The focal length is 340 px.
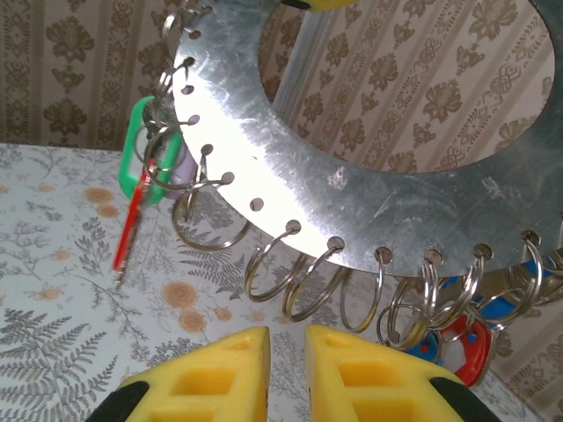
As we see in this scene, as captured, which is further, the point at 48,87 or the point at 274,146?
the point at 48,87

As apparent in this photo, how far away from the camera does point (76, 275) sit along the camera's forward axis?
0.38 m

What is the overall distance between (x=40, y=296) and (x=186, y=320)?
0.483 ft

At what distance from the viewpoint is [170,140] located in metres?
0.11

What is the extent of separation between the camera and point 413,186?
0.09 meters

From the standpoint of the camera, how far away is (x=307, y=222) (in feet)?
0.28

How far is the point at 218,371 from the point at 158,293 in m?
0.36

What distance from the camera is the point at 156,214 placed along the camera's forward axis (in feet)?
1.70

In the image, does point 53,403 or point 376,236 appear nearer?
point 376,236

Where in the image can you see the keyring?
(380, 280)

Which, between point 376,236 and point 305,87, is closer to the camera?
point 376,236

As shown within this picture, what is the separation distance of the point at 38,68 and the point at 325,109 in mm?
553

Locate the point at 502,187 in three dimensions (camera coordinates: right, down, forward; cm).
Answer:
(5.3, -0.6, 8.3)

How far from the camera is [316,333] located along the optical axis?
8.2 centimetres

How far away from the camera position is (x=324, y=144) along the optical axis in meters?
0.80

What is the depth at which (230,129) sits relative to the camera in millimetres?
97

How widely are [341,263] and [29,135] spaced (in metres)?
0.73

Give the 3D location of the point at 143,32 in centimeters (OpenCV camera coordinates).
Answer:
(-25.4, -32.2, 61.5)
